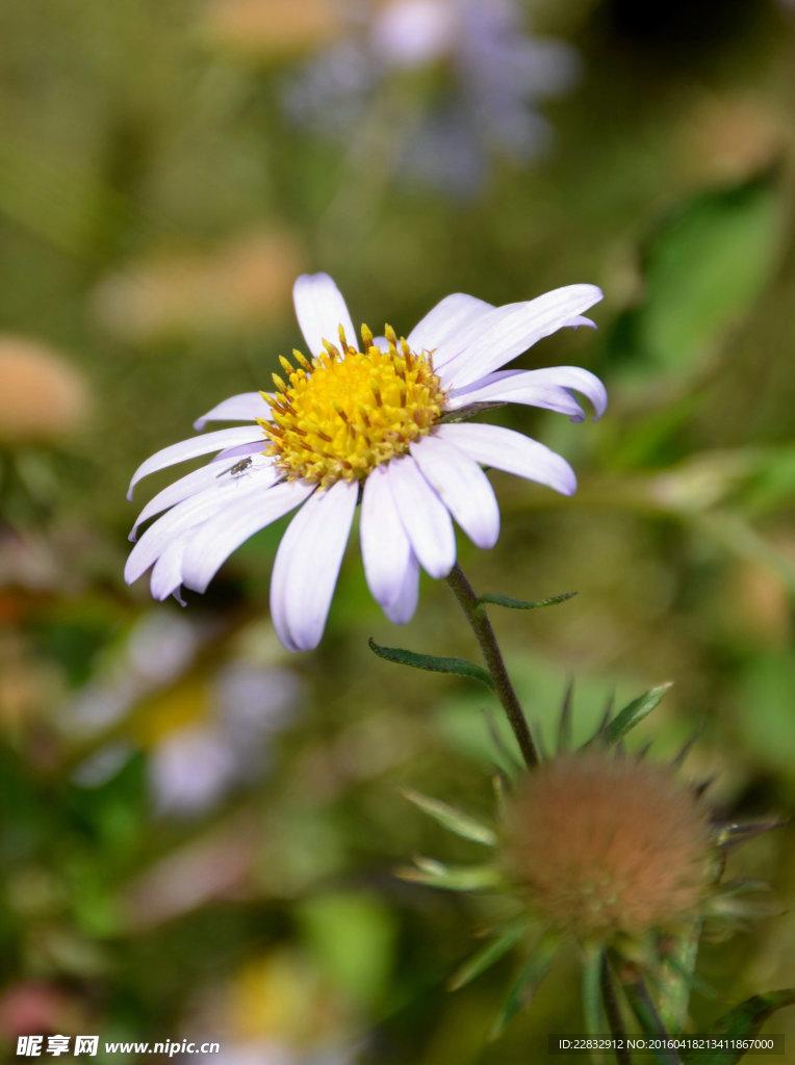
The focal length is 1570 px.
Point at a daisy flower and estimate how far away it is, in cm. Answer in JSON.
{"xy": [363, 452], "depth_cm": 12.7}
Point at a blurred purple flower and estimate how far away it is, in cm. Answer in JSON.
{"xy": [196, 741], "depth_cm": 23.7}
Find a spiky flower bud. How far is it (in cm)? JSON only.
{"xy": [610, 847], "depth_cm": 11.7}
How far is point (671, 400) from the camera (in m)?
0.177
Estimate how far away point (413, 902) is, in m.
0.185
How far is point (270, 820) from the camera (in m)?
0.212
